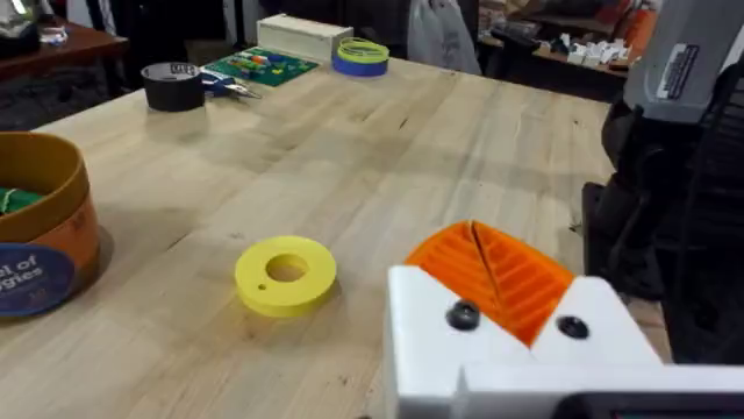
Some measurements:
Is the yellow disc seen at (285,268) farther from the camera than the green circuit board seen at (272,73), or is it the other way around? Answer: Farther: the green circuit board
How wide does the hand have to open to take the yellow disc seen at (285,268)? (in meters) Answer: Probably around 0.085 m.
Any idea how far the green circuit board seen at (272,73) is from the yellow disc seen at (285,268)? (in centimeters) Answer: Somewhere around 53.2 cm.
